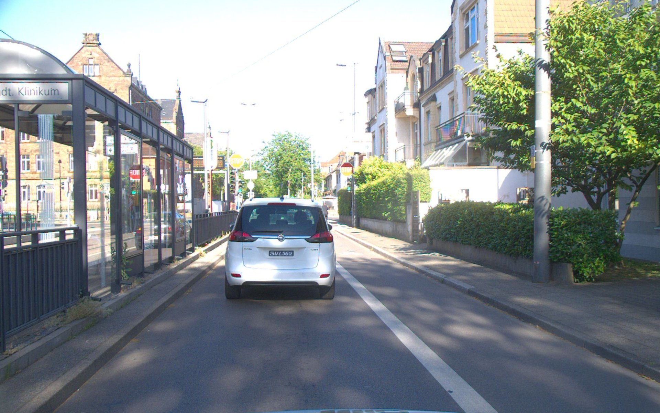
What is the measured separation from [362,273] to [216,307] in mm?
5197

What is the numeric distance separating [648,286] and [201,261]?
9.66 meters

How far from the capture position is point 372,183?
28149 millimetres

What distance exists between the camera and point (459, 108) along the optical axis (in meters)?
29.4

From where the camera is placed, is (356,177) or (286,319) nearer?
(286,319)

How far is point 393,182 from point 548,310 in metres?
15.9

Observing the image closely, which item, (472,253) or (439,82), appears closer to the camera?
(472,253)

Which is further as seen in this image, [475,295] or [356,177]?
[356,177]

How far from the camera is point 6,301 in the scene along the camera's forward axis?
473cm

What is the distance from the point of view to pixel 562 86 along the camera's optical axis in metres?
10.5

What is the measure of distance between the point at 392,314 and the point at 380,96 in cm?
3893

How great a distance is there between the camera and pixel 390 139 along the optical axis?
42458 mm

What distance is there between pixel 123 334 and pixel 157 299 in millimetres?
2181

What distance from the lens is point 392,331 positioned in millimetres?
6832

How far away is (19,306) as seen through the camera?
4952 millimetres

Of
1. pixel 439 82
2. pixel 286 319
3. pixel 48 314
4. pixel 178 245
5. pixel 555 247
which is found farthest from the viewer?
pixel 439 82

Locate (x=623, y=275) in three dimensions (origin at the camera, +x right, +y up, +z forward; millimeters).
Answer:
(5366, -1282, 10328)

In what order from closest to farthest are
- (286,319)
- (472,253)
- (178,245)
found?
1. (286,319)
2. (178,245)
3. (472,253)

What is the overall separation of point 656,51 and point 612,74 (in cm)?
99

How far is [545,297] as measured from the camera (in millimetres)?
8573

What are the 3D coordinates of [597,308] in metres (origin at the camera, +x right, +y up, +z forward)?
(3.55, -1.36, 7.53)

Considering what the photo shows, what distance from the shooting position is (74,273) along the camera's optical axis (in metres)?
6.35

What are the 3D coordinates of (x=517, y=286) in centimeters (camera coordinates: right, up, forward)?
(316, -138, 961)
